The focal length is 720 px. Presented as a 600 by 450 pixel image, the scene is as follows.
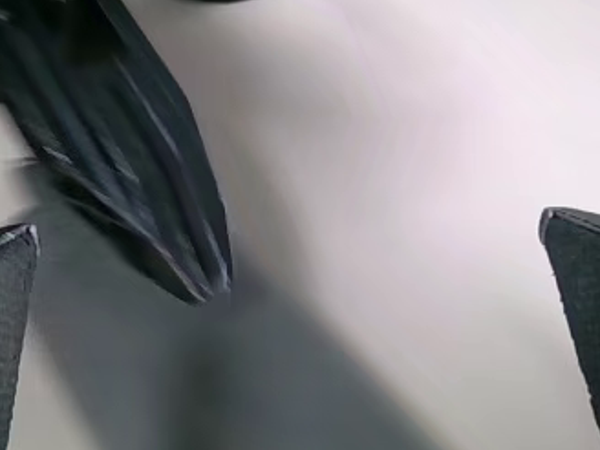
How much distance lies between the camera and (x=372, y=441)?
0.633 feet

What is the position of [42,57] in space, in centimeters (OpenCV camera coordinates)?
(-5.4, -3.5, 14.5)

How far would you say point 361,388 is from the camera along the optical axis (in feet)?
0.664

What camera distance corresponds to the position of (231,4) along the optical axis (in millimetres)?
337

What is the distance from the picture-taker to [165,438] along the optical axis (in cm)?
18.8

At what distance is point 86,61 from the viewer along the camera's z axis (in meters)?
0.151

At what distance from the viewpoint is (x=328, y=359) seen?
20.8 centimetres

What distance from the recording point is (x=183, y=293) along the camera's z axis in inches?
5.92

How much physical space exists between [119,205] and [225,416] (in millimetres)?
80

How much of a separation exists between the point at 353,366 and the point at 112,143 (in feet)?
0.329

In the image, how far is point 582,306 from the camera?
0.098 meters

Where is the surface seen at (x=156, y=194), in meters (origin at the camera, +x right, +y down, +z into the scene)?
(-0.029, -0.006, 0.142)

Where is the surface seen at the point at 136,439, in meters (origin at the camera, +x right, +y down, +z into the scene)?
(-0.043, 0.057, 0.187)

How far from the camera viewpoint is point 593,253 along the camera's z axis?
0.095 m
